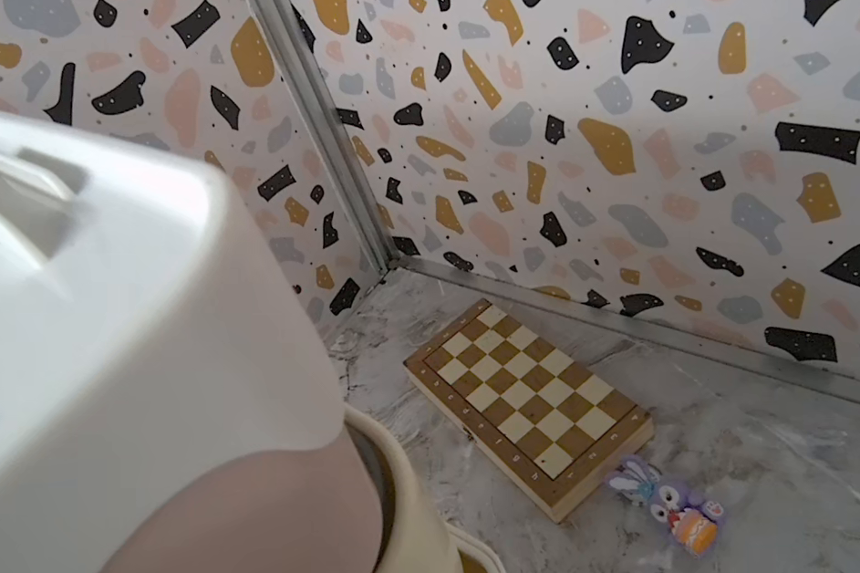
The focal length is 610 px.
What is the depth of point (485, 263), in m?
0.783
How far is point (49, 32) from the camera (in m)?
0.565
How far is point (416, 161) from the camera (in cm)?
73.1
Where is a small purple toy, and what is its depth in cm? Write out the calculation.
Pixel: (681, 506)
Endpoints: (617, 468), (716, 536)
Apparent size = sqrt((716 - 617)**2 + (536 - 468)**2) = 120 px
Physical size ~ 9.0 cm
Depth = focal length * physical size / apparent size = 610 * 9.0 / 120 = 45.8 cm
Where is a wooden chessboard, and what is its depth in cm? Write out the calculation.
Pixel: (547, 419)
Endpoints: (480, 447), (570, 357)
Apparent size = sqrt((570 - 480)**2 + (447 - 357)**2) = 127 px
Physical size ~ 12.4 cm
Depth = focal length * physical size / apparent size = 610 * 12.4 / 127 = 59.6 cm
